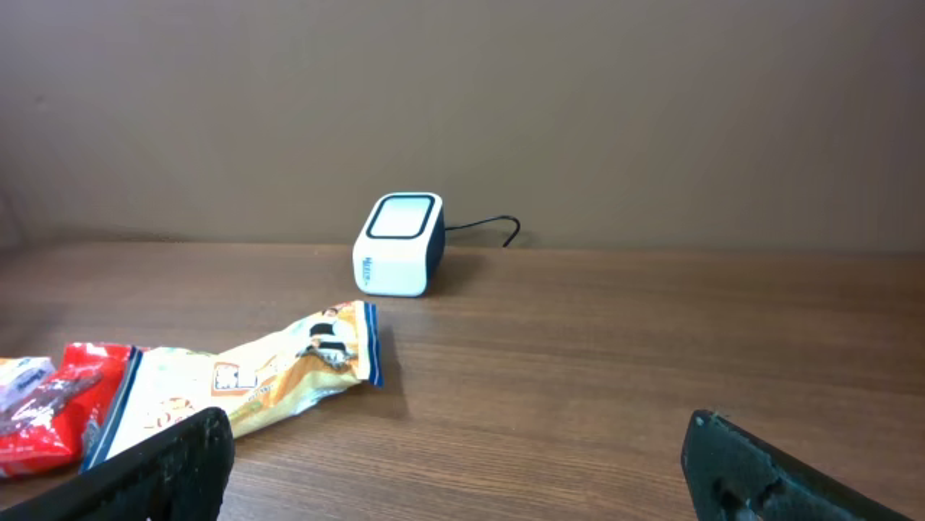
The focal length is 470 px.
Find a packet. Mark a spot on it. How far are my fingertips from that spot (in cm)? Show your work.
Where the fingertips would meet: at (456, 431), depth ≈ 9.5 cm
Packet: at (268, 378), depth ≈ 35.8 cm
Ahead = object depth − fingertip depth = 35.8 − 9.5 = 26.3 cm
Right of the fingertips ≈ -14.5 cm
Down from the fingertips ≈ 5.6 cm
Distance = √(ahead² + right² + down²) = √(26.3² + (-14.5)² + 5.6²) = 30.5 cm
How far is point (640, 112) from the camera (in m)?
0.536
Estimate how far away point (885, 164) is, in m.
0.498
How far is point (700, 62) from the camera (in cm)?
50.0
